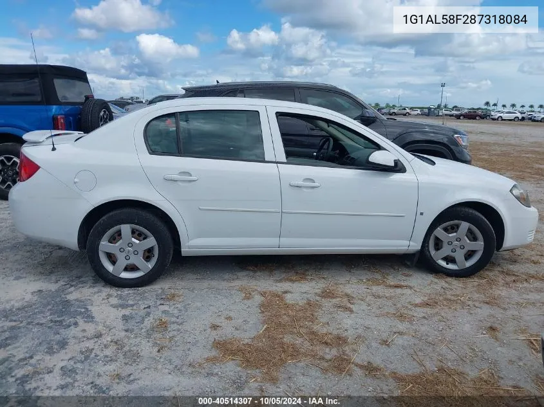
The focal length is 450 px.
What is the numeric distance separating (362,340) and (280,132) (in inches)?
76.7

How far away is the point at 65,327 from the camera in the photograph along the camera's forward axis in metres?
3.37

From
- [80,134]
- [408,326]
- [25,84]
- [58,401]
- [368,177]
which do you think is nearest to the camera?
[58,401]

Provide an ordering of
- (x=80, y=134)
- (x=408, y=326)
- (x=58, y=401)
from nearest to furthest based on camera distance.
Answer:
1. (x=58, y=401)
2. (x=408, y=326)
3. (x=80, y=134)

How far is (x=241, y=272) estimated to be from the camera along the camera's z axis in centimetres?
447

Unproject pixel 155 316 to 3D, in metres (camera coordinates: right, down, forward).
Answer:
(-0.92, 0.89, 3.58)

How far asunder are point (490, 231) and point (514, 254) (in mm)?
1175

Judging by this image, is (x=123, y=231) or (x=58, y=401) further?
(x=123, y=231)

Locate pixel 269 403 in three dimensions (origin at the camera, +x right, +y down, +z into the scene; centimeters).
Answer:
(-1, 116, 264)

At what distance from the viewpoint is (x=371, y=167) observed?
165 inches

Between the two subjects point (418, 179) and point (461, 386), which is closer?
point (461, 386)

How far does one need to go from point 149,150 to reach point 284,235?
1424 millimetres

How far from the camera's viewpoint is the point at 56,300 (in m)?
3.82

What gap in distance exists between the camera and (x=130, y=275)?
403 cm

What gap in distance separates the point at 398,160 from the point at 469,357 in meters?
1.82

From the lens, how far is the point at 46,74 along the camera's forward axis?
22.9ft

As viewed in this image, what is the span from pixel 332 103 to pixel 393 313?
404 cm

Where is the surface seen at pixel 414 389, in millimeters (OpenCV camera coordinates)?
(877, 1142, 2787)

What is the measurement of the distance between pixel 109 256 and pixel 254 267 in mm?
1407

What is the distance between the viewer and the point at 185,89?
7.55 meters

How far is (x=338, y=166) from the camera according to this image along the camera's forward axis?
4.18 meters

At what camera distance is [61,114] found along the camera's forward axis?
697 centimetres
